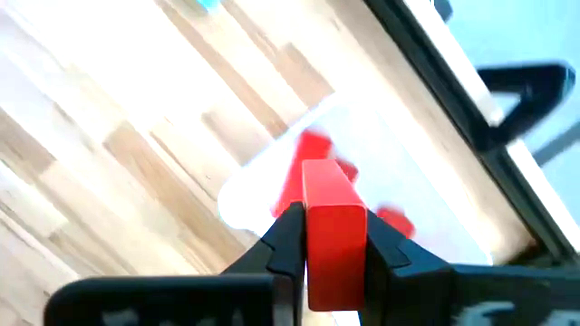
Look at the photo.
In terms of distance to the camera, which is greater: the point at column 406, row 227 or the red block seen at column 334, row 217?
point at column 406, row 227
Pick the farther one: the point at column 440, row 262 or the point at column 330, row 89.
point at column 330, row 89
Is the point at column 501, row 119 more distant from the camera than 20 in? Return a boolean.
False
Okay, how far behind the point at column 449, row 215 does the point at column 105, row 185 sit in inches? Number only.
2.6
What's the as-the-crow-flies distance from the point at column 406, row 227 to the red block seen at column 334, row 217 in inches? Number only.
9.2
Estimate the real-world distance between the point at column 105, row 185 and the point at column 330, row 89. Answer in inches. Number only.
9.7
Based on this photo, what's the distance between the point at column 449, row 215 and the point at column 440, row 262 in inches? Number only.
7.7
